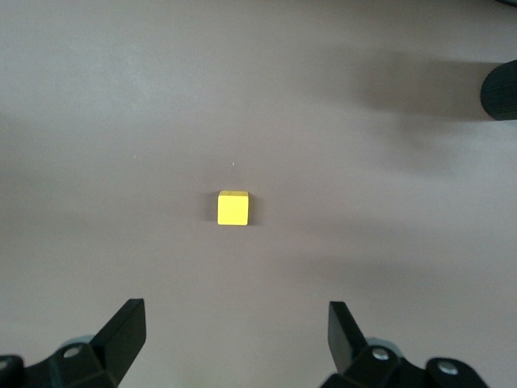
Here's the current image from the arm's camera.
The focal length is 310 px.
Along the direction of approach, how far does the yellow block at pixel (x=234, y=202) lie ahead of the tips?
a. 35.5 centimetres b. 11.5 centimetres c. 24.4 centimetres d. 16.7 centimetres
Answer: a
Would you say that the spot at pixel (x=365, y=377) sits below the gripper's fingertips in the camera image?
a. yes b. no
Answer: a
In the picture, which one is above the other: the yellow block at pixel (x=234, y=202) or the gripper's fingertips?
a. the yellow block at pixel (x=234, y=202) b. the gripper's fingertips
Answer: a
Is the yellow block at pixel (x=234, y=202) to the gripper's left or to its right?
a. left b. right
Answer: a
